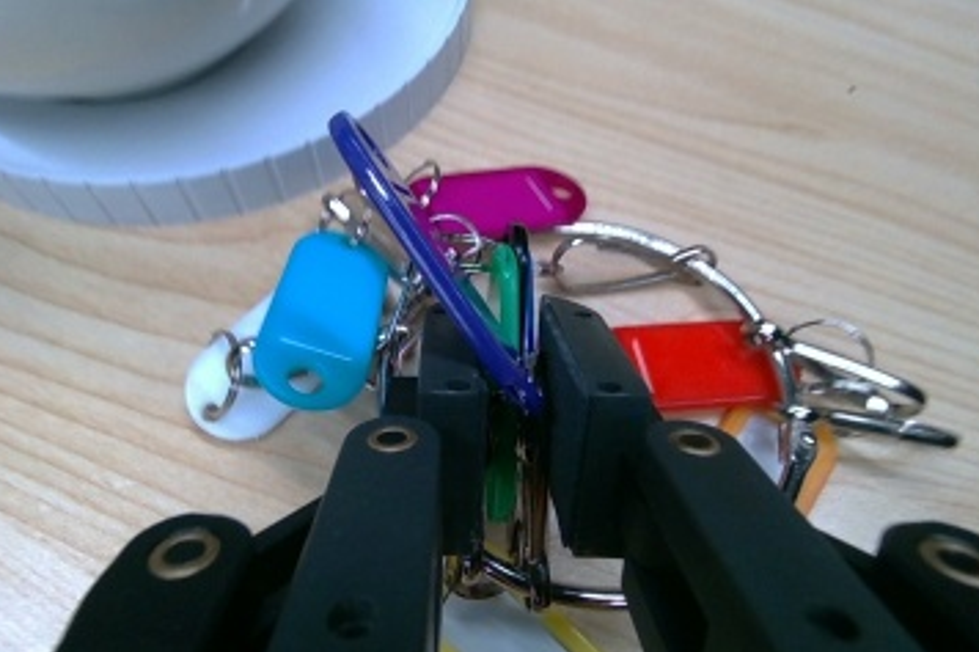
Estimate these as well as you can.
Query: Width of the light blue tag at (320, 320) please.
Result: 2.0 centimeters
Query: Next: overall length of the light blue tag at (320, 320).
Result: 3.1 centimeters
Query: Now determine: the light blue tag at (320, 320) or the stand, which is farther from the camera?
Result: The stand
Query: Tell me the distance between the red tag at (686, 361) and the magenta tag at (501, 196).
Result: 5.2 centimeters
